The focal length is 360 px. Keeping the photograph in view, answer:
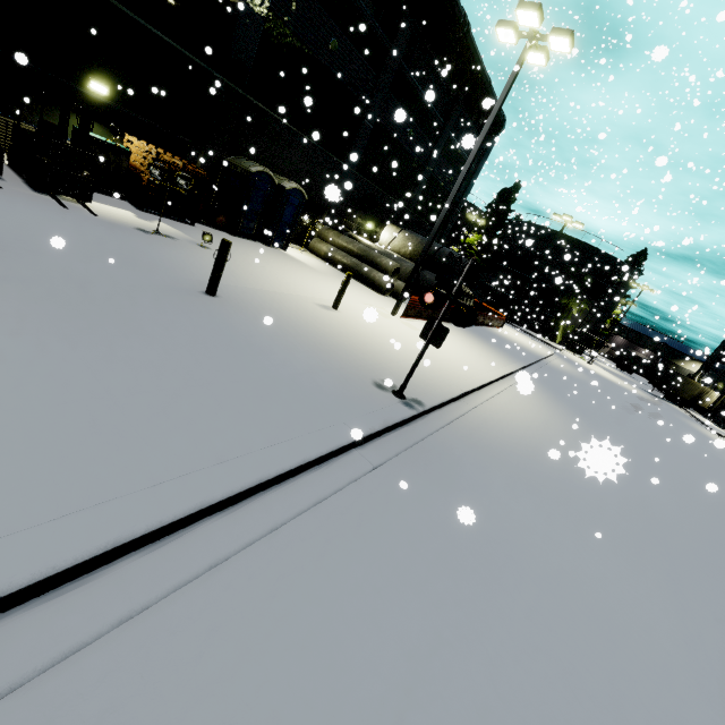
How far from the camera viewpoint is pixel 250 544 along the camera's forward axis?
3.15 meters

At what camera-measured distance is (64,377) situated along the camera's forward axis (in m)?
3.60

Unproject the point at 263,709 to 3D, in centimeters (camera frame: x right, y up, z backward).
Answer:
(-61, -215, -225)

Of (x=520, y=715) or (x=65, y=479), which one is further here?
(x=520, y=715)

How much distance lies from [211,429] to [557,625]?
170 inches

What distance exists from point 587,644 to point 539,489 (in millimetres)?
3101

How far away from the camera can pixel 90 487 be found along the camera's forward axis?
272 cm

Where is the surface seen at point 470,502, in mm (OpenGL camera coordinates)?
(1599, -2068, -5359)

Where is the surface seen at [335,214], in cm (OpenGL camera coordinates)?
(-160, 886, -2173)

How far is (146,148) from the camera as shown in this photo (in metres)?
11.6

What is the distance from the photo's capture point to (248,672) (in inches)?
93.8

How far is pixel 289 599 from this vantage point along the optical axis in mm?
2928

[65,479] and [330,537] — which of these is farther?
[330,537]

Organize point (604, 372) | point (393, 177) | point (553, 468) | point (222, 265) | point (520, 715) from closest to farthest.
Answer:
point (520, 715)
point (222, 265)
point (553, 468)
point (393, 177)
point (604, 372)

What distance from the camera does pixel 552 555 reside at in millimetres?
5078

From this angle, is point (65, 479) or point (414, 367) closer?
point (65, 479)

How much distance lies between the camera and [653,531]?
7.43 metres

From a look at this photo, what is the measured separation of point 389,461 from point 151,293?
4908 mm

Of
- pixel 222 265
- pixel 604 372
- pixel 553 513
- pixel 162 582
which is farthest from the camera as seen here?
pixel 604 372

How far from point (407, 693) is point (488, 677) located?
87 cm

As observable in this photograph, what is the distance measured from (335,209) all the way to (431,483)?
19613 mm

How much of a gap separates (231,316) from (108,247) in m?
3.41

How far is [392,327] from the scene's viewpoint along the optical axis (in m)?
12.3
